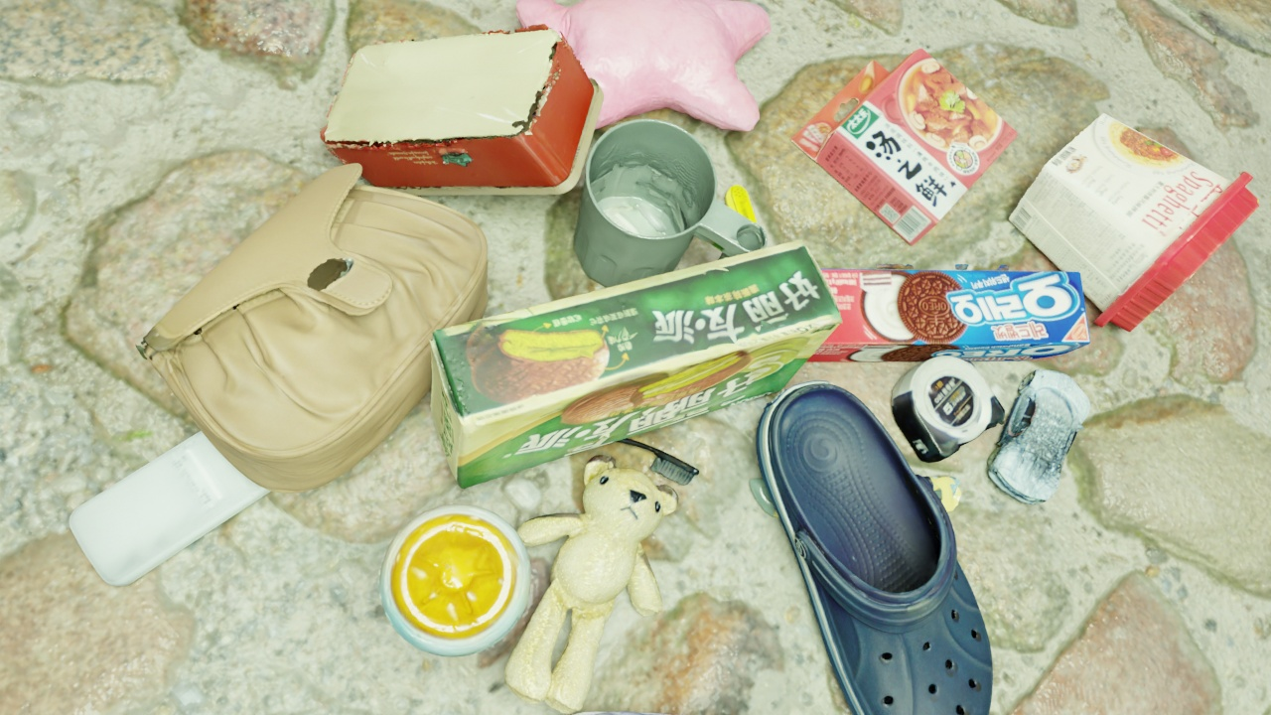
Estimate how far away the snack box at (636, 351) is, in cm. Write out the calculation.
Edges: (433, 418), (833, 296)
Actual span across the view ≈ 25.8 cm
Apparent span = √((833 - 433)² + (418 - 296)²) = 418 px
Focal length ≈ 910 px
Distance from the camera = focal length × actual span / apparent span = 910 × 25.8 / 418 = 56.2 cm
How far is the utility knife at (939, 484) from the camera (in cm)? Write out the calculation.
Edges: (753, 497), (962, 494)
Actual span across the view ≈ 14.4 cm
Apparent span = √((962 - 753)² + (497 - 494)²) = 209 px
Distance from the camera = focal length × actual span / apparent span = 910 × 14.4 / 209 = 62.7 cm
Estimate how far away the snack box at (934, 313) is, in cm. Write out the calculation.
Edges: (822, 343), (1089, 338)
Actual span across the view ≈ 19.1 cm
Apparent span = √((1089 - 822)² + (343 - 338)²) = 267 px
Distance from the camera = focal length × actual span / apparent span = 910 × 19.1 / 267 = 65.1 cm
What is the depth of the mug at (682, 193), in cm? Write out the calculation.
Edges: (573, 237), (766, 237)
Actual span across the view ≈ 12.9 cm
Apparent span = 766 - 573 = 193 px
Distance from the camera = focal length × actual span / apparent span = 910 × 12.9 / 193 = 60.8 cm
